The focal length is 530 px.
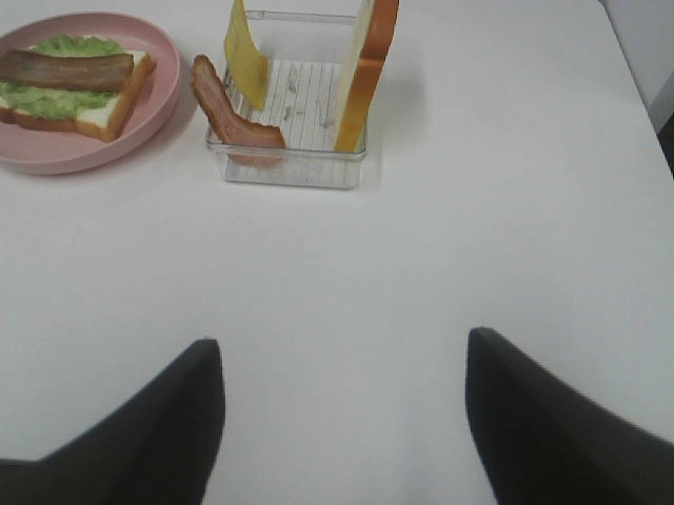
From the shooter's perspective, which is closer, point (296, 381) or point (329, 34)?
point (296, 381)

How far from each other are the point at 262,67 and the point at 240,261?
8.88 inches

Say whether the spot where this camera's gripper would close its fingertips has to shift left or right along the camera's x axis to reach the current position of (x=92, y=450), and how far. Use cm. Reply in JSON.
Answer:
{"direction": "left", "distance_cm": 3.5}

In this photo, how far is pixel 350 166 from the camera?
44.4 cm

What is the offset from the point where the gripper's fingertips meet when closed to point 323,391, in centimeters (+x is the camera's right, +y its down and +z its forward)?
(-0.9, 7.9, 24.4)

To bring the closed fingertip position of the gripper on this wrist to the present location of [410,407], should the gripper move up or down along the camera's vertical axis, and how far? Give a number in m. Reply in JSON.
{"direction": "down", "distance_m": 0.088}

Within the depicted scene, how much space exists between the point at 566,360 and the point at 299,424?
0.638 feet

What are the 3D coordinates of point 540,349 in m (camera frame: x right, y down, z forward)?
(0.148, 0.085, 0.385)

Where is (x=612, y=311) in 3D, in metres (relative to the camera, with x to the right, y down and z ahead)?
(0.209, 0.060, 0.403)

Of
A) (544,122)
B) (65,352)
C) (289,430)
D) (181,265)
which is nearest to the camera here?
(289,430)

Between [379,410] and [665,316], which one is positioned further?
[665,316]

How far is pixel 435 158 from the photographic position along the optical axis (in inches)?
19.21

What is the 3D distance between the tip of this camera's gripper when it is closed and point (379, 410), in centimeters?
25.5

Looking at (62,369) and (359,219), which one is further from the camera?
(359,219)

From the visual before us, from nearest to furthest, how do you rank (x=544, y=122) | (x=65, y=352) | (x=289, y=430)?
(x=289, y=430)
(x=65, y=352)
(x=544, y=122)

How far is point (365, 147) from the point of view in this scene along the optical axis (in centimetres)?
42.9

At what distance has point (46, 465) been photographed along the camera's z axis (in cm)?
7.2

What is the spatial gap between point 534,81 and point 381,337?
13.07 inches

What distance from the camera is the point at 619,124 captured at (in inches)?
20.33

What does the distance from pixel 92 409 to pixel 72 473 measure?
12.86 inches

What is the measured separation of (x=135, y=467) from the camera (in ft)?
0.234

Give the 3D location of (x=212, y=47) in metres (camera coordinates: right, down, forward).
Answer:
(-0.134, -0.200, 0.571)

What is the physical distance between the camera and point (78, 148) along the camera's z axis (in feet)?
1.576

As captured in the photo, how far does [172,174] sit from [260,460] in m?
0.258

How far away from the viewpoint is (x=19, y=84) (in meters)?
0.488

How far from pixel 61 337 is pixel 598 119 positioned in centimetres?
51.0

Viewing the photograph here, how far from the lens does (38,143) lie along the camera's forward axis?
1.586 feet
